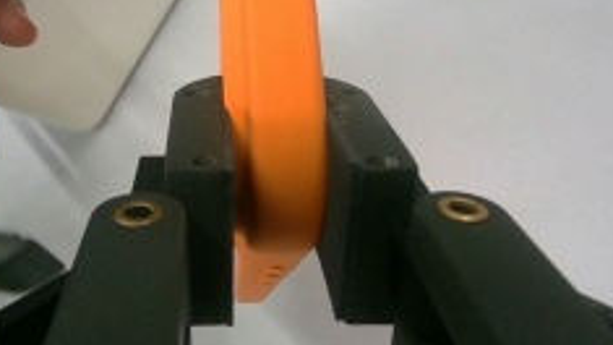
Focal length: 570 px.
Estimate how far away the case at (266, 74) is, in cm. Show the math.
Physical size ≈ 1.8 cm
Edge pixels: (223, 77), (322, 72)
Apparent size = sqrt((322 - 223)^2 + (77 - 72)^2) = 99 px
Distance from the camera = focal length * physical size / apparent size = 570 * 1.8 / 99 = 10.4 cm
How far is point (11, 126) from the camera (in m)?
0.423
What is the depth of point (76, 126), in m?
0.352
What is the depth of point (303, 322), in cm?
24.2
